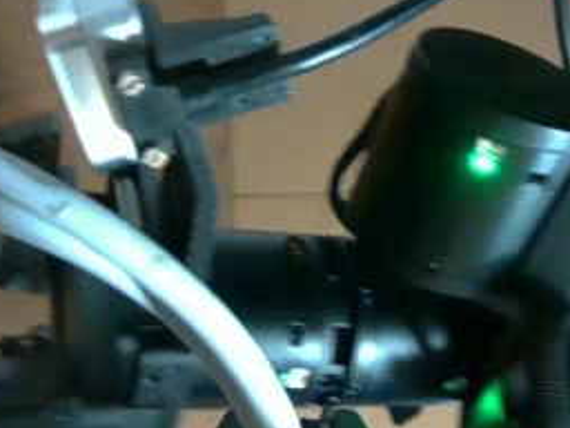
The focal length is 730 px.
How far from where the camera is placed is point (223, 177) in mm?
1012

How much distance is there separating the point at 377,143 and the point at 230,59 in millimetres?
54

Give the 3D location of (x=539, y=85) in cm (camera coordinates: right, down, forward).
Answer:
(7.1, -3.6, 20.0)

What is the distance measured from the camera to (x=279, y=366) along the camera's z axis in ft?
0.70

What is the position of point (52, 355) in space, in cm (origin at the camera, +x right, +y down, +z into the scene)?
(-5.0, 3.1, 15.8)

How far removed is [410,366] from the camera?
227 mm

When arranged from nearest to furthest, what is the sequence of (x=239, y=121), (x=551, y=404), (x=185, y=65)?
(x=185, y=65) → (x=551, y=404) → (x=239, y=121)

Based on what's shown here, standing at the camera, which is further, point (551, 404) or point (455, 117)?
point (551, 404)

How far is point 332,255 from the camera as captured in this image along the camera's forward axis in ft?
0.74

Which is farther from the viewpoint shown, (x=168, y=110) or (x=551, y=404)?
(x=551, y=404)

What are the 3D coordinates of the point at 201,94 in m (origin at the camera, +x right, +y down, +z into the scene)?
(-0.019, -0.028, 0.168)

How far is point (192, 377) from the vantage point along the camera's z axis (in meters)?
0.17

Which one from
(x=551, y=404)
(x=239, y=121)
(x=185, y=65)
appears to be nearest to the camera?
(x=185, y=65)

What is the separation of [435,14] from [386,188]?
0.79 m

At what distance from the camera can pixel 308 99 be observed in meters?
0.99

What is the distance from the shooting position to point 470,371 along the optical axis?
23.4cm

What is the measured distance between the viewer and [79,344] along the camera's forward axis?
15.9 cm

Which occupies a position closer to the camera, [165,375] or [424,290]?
[165,375]

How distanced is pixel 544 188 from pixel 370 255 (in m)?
0.05

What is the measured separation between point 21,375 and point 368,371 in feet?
0.35

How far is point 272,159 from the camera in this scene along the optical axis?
40.19 inches

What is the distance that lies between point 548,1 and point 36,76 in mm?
618

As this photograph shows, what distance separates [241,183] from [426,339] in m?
0.82
